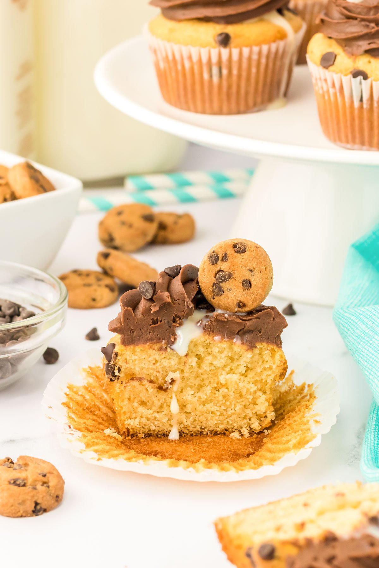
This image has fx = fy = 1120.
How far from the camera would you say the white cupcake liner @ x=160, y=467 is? That's 36.8 cm.
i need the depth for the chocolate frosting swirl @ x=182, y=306 Maybe 38.8 cm.
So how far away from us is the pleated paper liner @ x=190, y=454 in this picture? Roughly 38.9 cm from the viewpoint.
